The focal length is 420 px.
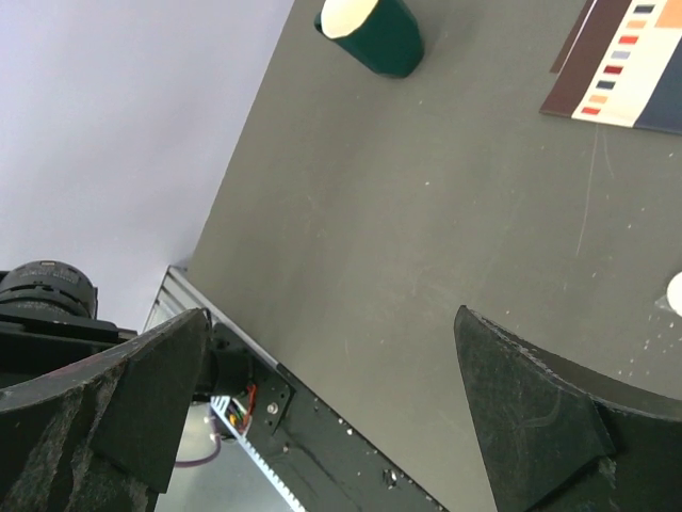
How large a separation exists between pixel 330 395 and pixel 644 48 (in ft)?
1.521

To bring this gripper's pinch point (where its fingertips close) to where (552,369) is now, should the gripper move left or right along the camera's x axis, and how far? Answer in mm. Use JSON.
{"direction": "right", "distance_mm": 50}

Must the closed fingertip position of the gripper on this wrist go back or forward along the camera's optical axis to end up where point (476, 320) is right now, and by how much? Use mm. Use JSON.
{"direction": "back", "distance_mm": 20}

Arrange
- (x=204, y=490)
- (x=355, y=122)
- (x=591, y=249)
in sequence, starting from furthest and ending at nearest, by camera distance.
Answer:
(x=204, y=490), (x=355, y=122), (x=591, y=249)

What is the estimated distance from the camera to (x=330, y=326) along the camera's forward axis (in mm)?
521

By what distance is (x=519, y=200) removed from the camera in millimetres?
403

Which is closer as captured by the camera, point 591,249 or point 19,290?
point 19,290

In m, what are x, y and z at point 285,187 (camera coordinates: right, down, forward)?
(-0.084, -0.109, 0.631)

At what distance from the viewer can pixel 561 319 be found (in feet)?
1.179

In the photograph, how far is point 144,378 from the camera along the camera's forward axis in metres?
0.100

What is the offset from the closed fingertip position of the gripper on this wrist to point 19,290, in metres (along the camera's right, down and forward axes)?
(-0.170, -0.003, 0.075)

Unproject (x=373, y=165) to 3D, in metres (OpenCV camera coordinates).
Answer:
(0.041, -0.118, 0.529)

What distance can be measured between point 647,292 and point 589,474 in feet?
1.056

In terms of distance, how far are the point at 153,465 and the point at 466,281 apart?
0.362 meters

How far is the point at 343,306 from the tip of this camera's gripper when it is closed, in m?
0.367

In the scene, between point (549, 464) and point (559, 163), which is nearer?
point (549, 464)

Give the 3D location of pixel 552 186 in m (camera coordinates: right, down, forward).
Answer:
(0.197, -0.068, 0.385)

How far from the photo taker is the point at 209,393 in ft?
1.687

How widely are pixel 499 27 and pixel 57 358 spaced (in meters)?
0.502

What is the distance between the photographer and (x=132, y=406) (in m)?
0.095

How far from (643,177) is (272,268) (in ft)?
1.477

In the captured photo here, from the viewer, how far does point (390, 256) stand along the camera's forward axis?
0.485 meters

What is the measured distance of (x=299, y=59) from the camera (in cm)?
67.2

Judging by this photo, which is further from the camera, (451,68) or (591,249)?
(451,68)

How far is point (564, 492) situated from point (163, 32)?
75.6cm

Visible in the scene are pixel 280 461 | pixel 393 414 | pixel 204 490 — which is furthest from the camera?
pixel 204 490

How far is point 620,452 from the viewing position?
0.063 m
